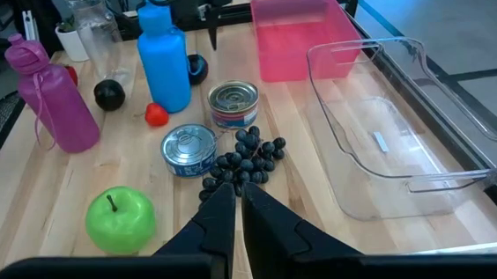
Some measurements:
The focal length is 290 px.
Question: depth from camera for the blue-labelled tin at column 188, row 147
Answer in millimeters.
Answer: 428 mm

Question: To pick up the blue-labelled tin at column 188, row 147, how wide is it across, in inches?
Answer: 3.1 in

